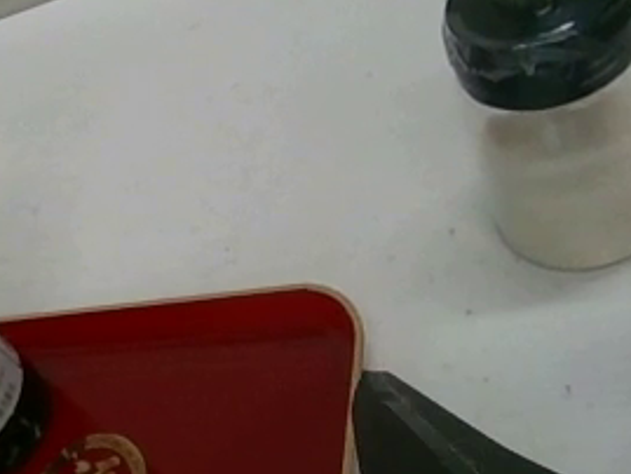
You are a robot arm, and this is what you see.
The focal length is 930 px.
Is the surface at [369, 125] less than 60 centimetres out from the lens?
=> yep
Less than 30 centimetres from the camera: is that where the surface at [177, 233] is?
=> nope
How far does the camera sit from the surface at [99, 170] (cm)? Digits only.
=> 49.8
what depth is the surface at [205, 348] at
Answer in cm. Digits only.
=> 39.5
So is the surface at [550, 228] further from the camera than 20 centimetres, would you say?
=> yep
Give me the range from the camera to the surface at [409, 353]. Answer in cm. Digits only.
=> 36.3
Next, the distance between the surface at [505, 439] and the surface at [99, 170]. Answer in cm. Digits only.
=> 27.0
